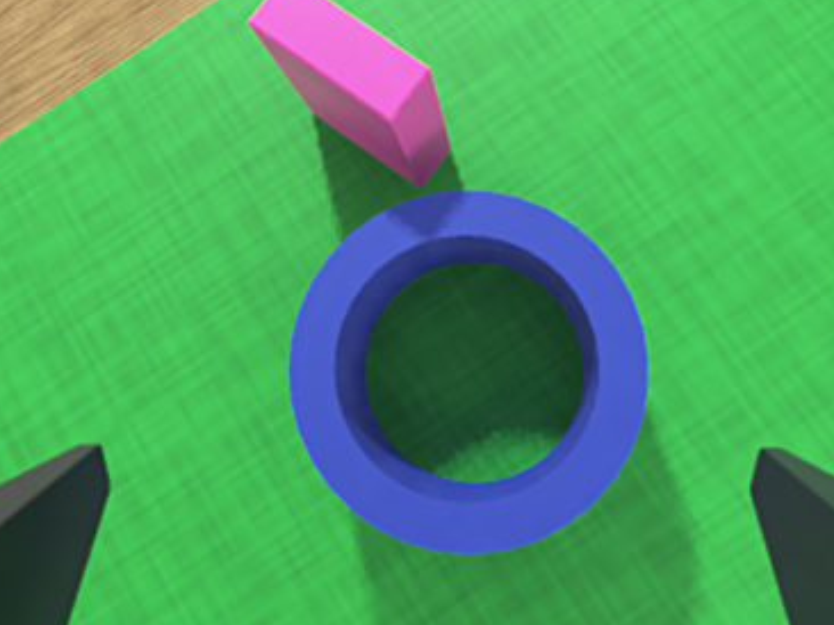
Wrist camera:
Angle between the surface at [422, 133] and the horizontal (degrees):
90
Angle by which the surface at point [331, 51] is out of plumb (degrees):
90
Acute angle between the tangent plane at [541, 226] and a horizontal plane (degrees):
0
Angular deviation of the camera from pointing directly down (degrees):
9
